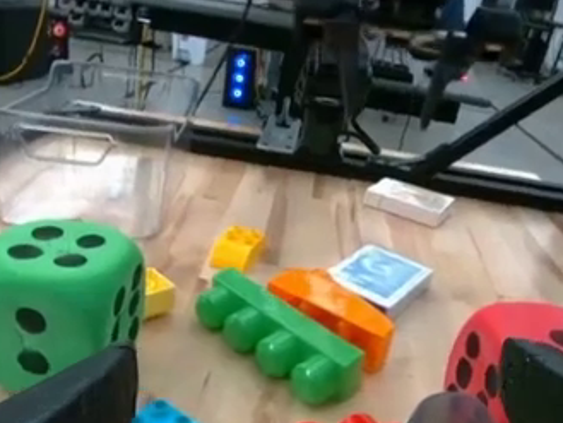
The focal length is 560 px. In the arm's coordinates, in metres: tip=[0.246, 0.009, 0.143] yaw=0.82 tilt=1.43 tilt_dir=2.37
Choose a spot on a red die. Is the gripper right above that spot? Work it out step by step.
Red die: pixel (536, 324)
Where the gripper would land: below the picture
Error right in the picture ~ 0.148 m
Error up in the picture ~ 0.168 m
Picture right, in the arm's axes = (cos(yaw), sin(yaw)) = (cos(0.82), sin(0.82)) = (0.682, 0.731)
Picture up, in the arm's axes = (-sin(yaw), cos(yaw)) = (-0.731, 0.682)
Move = error right * picture right + error up * picture up = 0.148 * (0.682, 0.731) + 0.168 * (-0.731, 0.682) = (-0.022, 0.223) m
Goal = tip + move = (0.246, 0.009) + (-0.022, 0.223) = (0.224, 0.232) m
Length of the move = sqrt((-0.022)**2 + 0.223**2) = 0.224 m
Lined up (within 0.02 m)? 0.224 >= 0.02, so no
